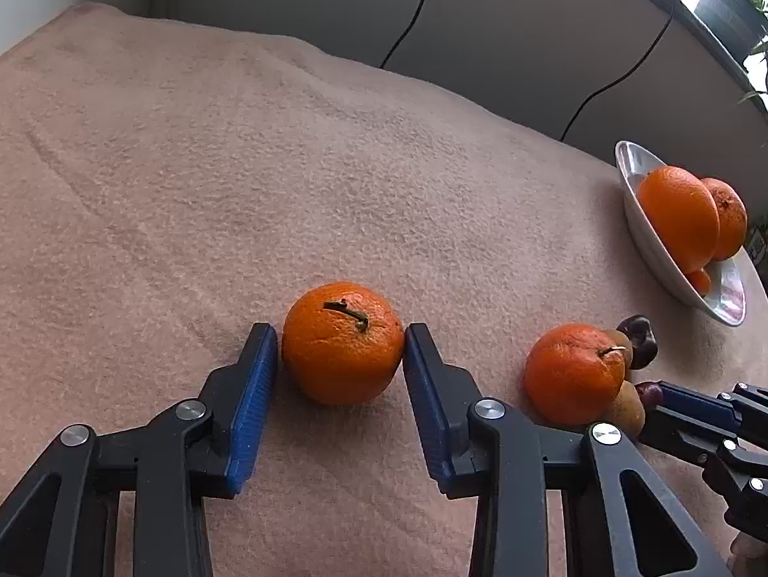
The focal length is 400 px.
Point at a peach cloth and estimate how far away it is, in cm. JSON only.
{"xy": [83, 237], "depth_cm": 12.1}
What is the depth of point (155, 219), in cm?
13.5
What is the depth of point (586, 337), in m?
0.126
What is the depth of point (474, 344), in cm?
14.3
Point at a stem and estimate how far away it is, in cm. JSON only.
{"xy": [332, 305], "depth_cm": 10.8}
